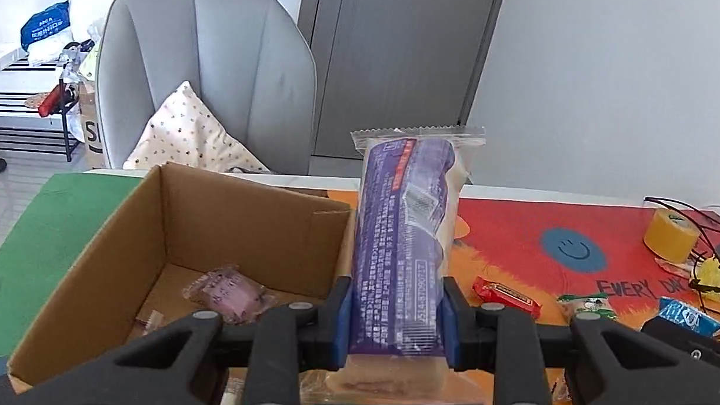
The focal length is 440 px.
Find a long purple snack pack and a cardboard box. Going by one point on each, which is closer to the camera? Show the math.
Long purple snack pack: at (403, 193), depth ≈ 15.5 cm
Cardboard box: at (185, 223), depth ≈ 30.2 cm
Compare the depths: 15.5 < 30.2
Answer: long purple snack pack
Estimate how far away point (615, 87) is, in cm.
113.7
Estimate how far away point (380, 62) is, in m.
1.843
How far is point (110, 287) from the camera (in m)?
0.223
